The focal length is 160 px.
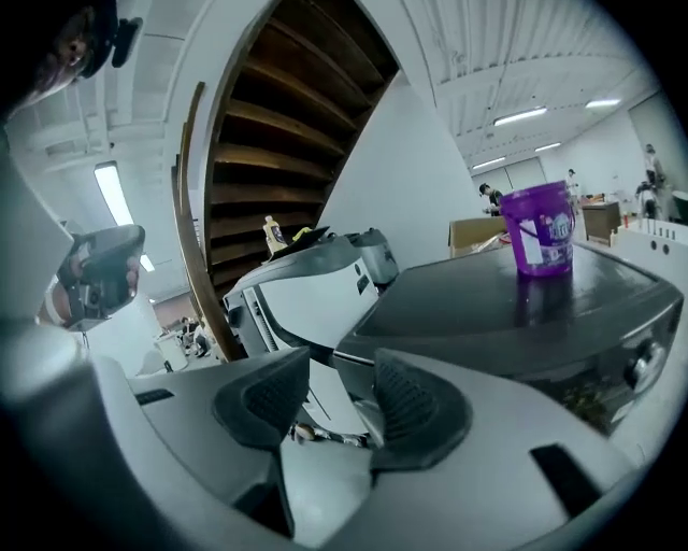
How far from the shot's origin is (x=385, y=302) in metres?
0.42

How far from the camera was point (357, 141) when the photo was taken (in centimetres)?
136.2

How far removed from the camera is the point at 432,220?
4.488 feet

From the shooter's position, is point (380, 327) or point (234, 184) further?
point (234, 184)

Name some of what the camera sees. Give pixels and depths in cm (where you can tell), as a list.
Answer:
- dark machine (504,301)
- purple cup (544,228)
- white machine (312,292): 50.9 cm

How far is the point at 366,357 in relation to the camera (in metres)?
0.24

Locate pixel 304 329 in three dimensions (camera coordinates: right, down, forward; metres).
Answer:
(-0.129, 0.193, 0.526)

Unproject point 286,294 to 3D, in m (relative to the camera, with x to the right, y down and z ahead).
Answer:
(-0.187, 0.071, 0.521)

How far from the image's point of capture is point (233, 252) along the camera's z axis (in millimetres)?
1325

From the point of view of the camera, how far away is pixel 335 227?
1821 millimetres

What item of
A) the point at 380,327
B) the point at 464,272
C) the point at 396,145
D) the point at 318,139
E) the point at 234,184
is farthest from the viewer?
the point at 396,145

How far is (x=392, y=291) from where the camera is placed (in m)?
0.49

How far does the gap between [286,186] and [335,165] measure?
588mm

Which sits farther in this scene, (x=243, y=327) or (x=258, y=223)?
(x=258, y=223)

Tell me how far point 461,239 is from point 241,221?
1.69m

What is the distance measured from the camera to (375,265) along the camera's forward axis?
3.752 feet

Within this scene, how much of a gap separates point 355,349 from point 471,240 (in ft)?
3.65

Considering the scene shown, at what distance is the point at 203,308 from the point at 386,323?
149.3cm
